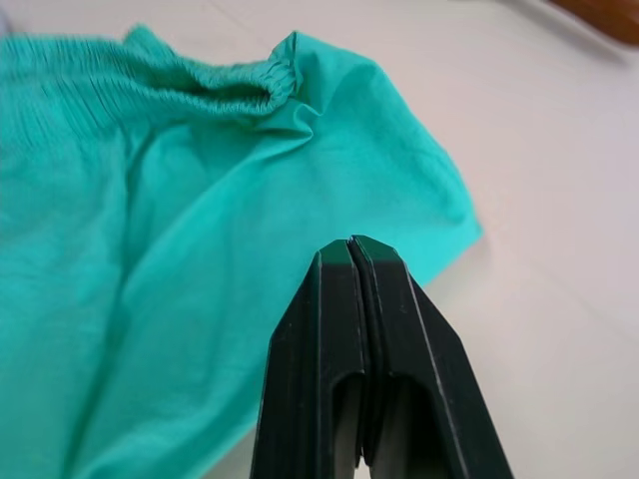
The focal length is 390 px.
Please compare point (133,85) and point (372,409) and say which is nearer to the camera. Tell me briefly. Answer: Should be point (372,409).
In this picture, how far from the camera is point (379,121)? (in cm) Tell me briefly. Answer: I'd say 16.3 centimeters.
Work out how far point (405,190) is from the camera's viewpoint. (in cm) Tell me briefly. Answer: Estimated at 16.0 centimeters.
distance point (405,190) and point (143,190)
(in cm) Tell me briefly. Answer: My estimate is 11.6 centimeters.
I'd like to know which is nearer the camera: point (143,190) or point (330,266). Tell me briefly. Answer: The nearer one is point (330,266).
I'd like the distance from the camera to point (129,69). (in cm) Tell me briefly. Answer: 17.9 centimeters, roughly.
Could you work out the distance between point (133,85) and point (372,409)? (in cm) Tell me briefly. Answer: 17.8 centimeters
